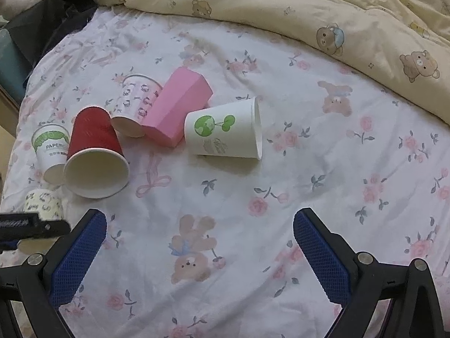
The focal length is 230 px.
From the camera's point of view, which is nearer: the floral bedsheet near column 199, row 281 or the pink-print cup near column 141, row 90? floral bedsheet
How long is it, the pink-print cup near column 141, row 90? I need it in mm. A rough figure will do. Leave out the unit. 89
